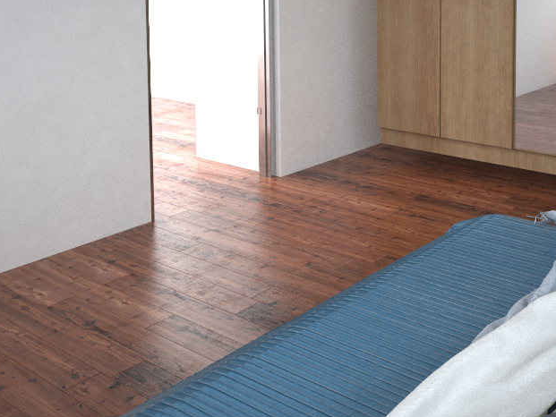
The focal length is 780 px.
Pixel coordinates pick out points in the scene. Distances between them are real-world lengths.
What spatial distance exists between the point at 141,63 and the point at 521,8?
1986 mm

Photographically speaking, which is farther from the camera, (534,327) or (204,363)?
(204,363)

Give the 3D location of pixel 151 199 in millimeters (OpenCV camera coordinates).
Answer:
(-619, -51, 3968)

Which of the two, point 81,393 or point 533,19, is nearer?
point 81,393

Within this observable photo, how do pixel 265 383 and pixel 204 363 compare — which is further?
pixel 204 363

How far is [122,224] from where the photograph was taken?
3.82 metres

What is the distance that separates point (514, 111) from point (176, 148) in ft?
7.40

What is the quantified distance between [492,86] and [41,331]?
2.58m

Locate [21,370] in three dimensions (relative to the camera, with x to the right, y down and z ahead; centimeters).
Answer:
(-80, 49, 267)

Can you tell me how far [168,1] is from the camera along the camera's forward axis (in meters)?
6.67

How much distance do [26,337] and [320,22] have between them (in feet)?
8.36

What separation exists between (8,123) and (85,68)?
416 mm

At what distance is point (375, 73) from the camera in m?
5.12

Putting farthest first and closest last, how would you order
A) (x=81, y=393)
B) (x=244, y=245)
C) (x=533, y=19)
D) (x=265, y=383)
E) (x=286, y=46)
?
(x=286, y=46), (x=533, y=19), (x=244, y=245), (x=81, y=393), (x=265, y=383)

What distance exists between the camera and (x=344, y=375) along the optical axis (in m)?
1.99

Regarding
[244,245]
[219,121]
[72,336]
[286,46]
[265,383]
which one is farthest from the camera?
[219,121]

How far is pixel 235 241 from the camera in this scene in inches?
145

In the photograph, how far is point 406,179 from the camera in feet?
14.8

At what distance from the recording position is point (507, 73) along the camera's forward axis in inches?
162

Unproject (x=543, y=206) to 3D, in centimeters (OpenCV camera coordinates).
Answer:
(134, -1, 403)

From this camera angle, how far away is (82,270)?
340 centimetres

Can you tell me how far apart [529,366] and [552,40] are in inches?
97.6

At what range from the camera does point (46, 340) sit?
2855 mm
